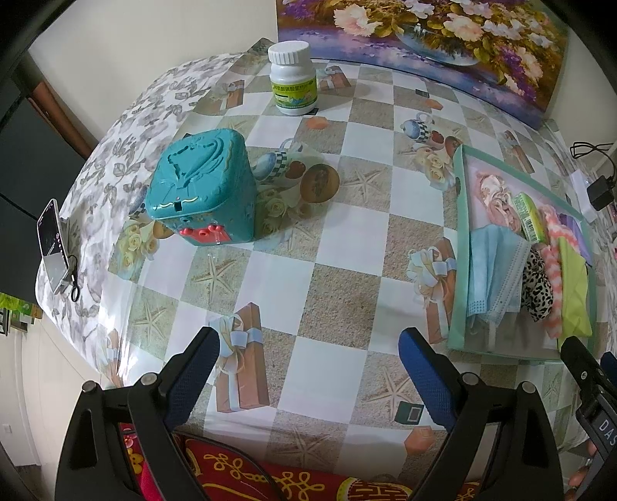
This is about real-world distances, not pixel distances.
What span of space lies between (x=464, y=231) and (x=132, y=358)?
0.37 m

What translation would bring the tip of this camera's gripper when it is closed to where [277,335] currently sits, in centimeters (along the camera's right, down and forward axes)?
(-2.5, 2.5, 6.6)

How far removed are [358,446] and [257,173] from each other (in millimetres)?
295

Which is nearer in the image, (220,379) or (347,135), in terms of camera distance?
(220,379)

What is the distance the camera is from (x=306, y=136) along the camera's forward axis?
26.4 centimetres

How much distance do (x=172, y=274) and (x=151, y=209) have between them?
0.09m

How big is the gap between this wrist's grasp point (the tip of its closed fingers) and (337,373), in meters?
0.08

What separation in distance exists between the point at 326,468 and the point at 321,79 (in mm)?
517

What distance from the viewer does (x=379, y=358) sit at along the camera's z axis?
183 millimetres

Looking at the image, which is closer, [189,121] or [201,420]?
[201,420]

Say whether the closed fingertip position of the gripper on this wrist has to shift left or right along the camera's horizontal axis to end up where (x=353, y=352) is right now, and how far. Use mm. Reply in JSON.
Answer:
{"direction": "right", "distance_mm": 39}

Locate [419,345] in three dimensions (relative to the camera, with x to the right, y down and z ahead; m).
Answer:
(0.049, 0.035, 0.091)

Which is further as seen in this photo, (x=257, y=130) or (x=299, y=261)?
(x=257, y=130)

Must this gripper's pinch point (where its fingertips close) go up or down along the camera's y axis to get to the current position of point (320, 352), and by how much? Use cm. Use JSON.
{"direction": "down", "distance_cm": 3.9}

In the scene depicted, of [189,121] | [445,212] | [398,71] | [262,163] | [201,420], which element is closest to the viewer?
[201,420]

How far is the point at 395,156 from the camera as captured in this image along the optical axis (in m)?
0.25

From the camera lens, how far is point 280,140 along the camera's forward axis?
0.869ft

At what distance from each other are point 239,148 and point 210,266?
4.62 inches

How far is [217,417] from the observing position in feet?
0.56

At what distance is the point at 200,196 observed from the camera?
144 millimetres

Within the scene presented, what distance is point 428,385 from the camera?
0.07m

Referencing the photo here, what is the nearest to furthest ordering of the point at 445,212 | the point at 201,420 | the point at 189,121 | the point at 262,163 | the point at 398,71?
1. the point at 201,420
2. the point at 445,212
3. the point at 262,163
4. the point at 189,121
5. the point at 398,71

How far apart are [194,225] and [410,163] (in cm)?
23.9

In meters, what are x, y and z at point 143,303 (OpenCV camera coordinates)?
(-0.178, 0.041, 0.211)

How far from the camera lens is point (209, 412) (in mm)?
173

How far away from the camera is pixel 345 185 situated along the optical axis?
0.24m

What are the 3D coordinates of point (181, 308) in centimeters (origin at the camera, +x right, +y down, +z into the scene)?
(-12.5, 4.4, 20.9)
